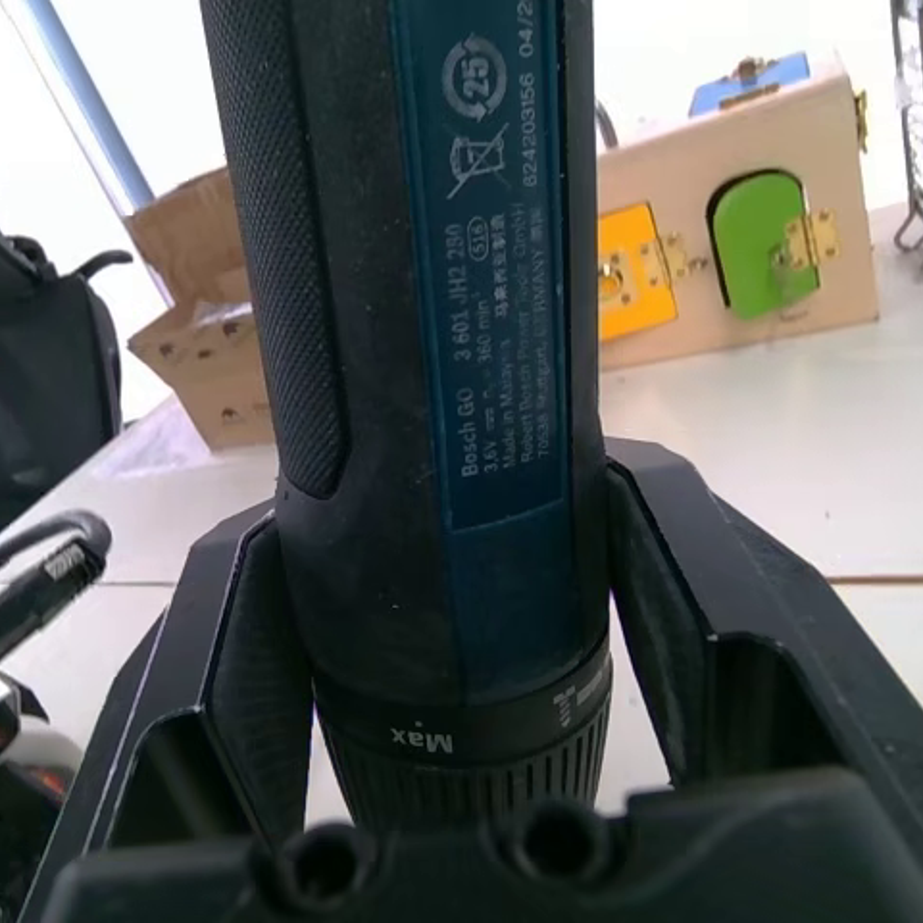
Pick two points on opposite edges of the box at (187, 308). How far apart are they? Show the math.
Real size ≈ 22.4 cm
Opposite edges: (168, 194), (211, 446)
Size in the image = √((211 - 168)² + (446 - 194)²) = 256 px
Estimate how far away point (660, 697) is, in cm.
7.0
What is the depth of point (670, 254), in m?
0.401
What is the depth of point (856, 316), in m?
0.393
